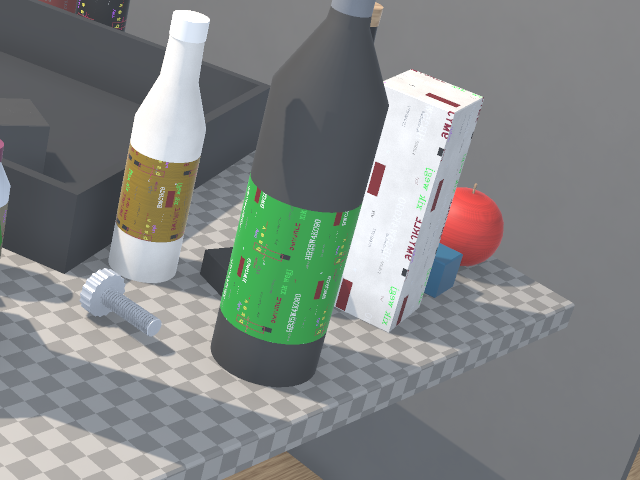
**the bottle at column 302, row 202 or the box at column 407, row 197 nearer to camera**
The bottle is the nearer one.

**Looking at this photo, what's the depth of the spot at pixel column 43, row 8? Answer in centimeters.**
The spot at pixel column 43, row 8 sits about 144.7 cm away.

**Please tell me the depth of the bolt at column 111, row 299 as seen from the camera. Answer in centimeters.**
Depth: 100.5 cm.

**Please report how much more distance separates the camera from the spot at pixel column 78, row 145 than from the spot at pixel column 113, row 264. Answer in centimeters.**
That's about 20.9 cm.

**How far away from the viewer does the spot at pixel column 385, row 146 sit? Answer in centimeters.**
It's about 105.7 cm away.

